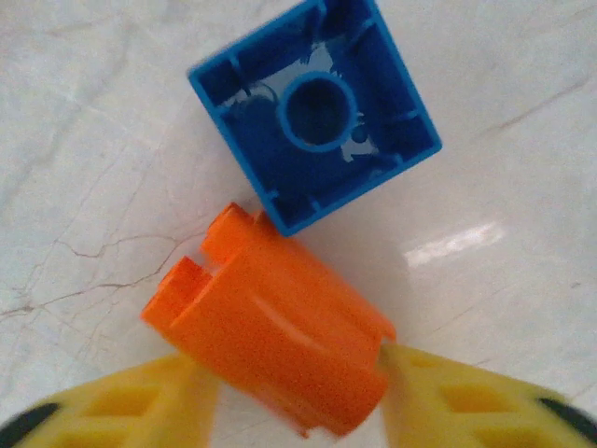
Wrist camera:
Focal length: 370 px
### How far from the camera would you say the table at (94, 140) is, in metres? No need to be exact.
Approximately 0.08 metres.

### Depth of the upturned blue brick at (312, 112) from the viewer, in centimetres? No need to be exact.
Approximately 8 centimetres.

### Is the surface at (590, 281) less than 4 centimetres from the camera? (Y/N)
N.

